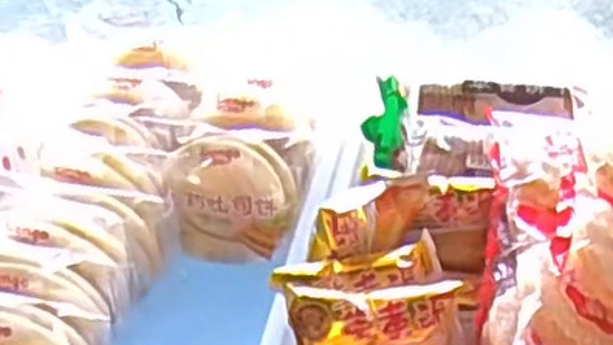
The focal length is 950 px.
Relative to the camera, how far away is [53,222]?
574mm

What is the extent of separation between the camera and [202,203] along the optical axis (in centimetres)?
65.0

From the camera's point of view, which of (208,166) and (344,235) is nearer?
(344,235)

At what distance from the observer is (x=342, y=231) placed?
21.07 inches

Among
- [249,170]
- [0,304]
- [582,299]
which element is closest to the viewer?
[582,299]

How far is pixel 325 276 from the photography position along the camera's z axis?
53.2 centimetres

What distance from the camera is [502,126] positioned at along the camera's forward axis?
1.957 ft

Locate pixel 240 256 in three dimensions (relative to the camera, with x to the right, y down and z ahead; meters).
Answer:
(-0.047, 0.060, 0.683)

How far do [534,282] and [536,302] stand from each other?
0.02 meters

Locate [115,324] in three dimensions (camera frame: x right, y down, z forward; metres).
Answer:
(-0.116, 0.093, 0.586)

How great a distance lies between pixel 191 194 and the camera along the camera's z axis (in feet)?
2.13

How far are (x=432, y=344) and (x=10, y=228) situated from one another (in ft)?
0.87

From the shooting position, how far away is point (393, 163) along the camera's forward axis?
0.63 metres

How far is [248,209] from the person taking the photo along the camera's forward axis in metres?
0.64

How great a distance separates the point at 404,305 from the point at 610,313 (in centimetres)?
10.4

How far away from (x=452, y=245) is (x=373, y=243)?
0.204 ft

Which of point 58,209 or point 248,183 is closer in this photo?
point 58,209

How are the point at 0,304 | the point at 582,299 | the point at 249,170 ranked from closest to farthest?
the point at 582,299 → the point at 0,304 → the point at 249,170

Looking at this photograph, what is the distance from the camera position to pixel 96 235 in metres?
0.57

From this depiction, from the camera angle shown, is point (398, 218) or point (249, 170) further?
point (249, 170)

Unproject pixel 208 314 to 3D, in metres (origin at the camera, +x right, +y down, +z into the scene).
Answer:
(-0.068, 0.099, 0.664)

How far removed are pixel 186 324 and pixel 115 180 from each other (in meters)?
0.11
